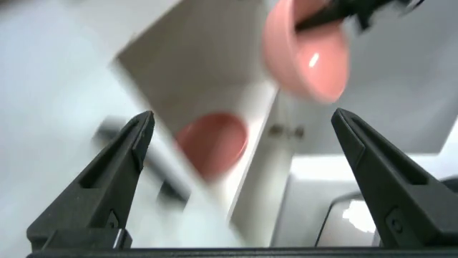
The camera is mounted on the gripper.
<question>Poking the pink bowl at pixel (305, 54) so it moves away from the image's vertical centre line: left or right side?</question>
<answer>Left</answer>
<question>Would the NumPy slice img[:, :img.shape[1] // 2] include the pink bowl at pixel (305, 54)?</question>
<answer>No</answer>
